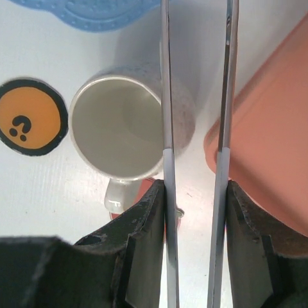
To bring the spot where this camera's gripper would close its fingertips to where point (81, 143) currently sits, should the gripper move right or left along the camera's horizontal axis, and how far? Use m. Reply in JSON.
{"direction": "left", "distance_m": 0.076}

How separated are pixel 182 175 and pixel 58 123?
0.143 metres

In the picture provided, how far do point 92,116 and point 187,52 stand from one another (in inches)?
4.20

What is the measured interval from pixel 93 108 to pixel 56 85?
10.3cm

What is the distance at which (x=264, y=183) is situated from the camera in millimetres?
255

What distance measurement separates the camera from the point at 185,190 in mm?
299

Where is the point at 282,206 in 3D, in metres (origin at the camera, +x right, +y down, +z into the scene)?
(0.126, 0.051, 0.255)

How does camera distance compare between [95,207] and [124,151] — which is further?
[95,207]

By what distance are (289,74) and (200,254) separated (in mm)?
219

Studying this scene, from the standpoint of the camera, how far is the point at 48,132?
0.320 metres

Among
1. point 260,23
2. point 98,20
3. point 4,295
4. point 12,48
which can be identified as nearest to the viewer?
point 4,295

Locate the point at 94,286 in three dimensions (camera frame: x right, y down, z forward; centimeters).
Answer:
(-1.0, 2.4, 5.1)

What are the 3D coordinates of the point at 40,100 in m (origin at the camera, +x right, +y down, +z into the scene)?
(-0.116, -0.055, 0.311)

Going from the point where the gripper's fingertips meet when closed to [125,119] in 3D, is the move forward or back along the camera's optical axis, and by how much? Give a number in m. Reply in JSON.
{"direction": "forward", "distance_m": 0.107}

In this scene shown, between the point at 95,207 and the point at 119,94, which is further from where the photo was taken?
the point at 95,207

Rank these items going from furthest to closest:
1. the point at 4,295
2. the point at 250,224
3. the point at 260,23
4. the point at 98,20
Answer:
the point at 98,20
the point at 260,23
the point at 250,224
the point at 4,295

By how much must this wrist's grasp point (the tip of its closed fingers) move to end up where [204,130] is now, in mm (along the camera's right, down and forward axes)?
(27, -41, 125)

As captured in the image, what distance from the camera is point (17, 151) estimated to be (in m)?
0.338

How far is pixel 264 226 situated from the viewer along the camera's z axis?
82 millimetres

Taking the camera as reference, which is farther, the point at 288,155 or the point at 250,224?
the point at 288,155

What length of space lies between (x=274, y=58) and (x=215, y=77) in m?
0.056

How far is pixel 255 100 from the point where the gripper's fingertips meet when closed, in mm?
111

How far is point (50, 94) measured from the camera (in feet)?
1.002

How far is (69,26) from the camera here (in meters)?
0.257

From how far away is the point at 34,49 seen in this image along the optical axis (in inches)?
11.63

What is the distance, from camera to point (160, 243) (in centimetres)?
11.2
